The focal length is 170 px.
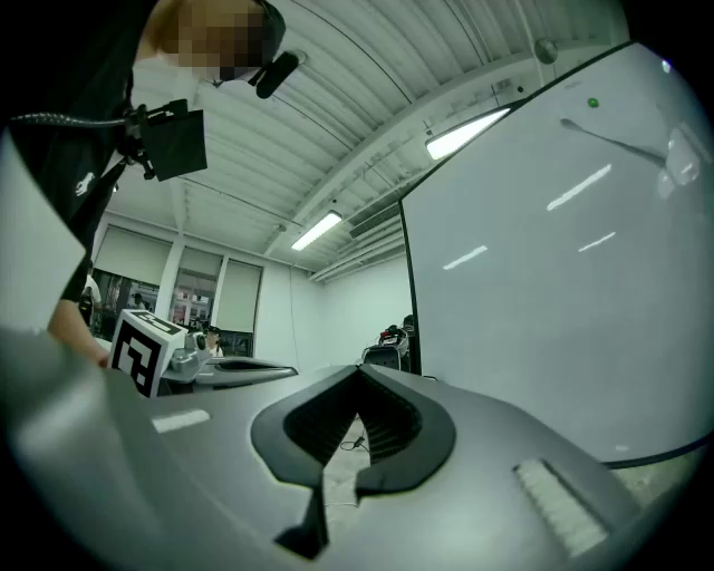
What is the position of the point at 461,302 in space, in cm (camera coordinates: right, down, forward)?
(27.3, 5.0, 40.8)

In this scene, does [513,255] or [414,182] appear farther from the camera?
[414,182]

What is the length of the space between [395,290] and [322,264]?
1776 mm

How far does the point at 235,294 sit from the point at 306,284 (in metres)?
1.490

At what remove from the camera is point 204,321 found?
2.400 meters

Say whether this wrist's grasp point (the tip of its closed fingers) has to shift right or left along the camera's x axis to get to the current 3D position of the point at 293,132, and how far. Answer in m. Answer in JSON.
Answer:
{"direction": "left", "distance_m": 0.576}

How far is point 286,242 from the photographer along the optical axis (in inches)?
109.47

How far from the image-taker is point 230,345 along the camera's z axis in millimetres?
2600

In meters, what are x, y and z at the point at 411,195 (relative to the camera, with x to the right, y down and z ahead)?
(0.207, -0.352, 0.608)

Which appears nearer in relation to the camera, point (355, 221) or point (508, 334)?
point (508, 334)

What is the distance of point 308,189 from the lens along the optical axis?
1821 mm

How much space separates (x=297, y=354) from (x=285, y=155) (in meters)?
3.464

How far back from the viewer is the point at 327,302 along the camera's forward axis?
3794mm

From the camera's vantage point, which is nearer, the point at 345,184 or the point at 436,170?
the point at 436,170

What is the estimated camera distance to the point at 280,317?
3.255m

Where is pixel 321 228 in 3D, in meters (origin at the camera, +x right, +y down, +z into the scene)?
(-0.477, -0.724, 2.080)

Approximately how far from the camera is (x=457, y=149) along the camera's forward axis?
1.399 ft

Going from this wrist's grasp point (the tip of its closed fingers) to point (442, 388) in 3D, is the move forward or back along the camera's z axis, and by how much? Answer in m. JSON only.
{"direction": "back", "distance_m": 0.039}

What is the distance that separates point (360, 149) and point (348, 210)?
92.2 centimetres

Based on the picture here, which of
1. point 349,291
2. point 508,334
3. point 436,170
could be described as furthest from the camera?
point 349,291

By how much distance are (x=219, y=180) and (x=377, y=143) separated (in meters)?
1.846

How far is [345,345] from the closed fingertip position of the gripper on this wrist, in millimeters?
3307

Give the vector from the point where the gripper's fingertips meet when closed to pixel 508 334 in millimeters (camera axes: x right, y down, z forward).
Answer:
(339, 58, 188)

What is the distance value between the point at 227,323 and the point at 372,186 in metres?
3.288

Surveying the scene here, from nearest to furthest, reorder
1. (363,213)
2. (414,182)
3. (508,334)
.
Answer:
(508,334) < (414,182) < (363,213)

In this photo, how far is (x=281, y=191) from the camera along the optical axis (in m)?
1.808

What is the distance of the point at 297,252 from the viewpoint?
3.107m
